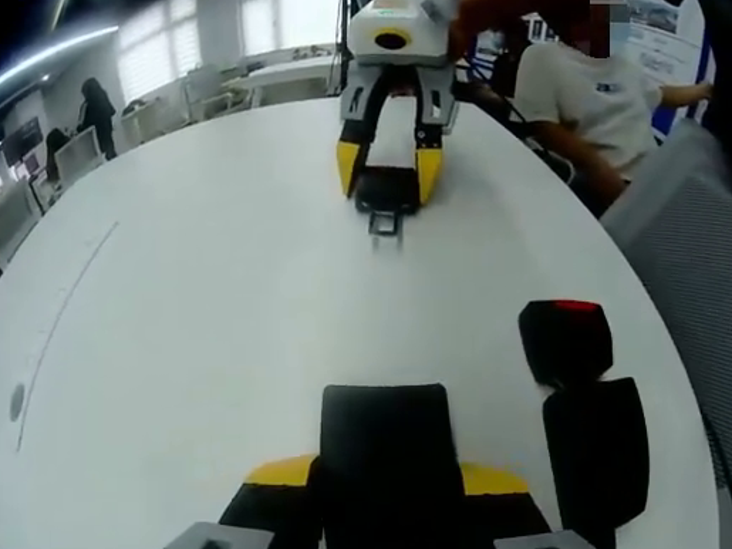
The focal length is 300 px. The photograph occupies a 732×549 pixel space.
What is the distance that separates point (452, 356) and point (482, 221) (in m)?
0.14

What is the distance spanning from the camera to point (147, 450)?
110 millimetres

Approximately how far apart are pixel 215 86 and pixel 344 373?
13.462ft

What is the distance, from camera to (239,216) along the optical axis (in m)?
0.25

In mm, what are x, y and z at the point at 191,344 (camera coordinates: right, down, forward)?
(-108, 39, 159)

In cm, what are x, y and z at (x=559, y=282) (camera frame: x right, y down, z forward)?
(14.3, 0.1, 19.2)

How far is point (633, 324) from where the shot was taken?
0.532ft

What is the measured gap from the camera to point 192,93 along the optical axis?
3.05 meters

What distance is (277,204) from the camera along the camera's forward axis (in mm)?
264

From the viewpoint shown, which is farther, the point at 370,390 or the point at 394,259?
the point at 394,259

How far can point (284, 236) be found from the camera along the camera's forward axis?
0.23m

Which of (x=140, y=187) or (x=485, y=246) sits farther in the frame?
(x=140, y=187)

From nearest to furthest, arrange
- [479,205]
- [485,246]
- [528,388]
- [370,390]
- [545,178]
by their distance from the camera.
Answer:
1. [370,390]
2. [528,388]
3. [485,246]
4. [479,205]
5. [545,178]

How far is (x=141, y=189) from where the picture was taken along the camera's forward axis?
0.34 m

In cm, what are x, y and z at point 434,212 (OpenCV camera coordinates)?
(5.7, -5.4, 24.8)

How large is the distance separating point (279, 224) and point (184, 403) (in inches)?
6.19

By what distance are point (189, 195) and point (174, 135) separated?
17.60 inches

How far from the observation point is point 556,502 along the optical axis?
0.09 meters

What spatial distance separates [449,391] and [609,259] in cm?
21.7

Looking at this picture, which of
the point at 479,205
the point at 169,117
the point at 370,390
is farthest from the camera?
the point at 169,117

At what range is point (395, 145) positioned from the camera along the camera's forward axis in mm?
364

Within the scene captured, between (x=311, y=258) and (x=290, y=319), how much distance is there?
5.4 centimetres

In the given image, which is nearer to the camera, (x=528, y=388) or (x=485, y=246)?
(x=528, y=388)
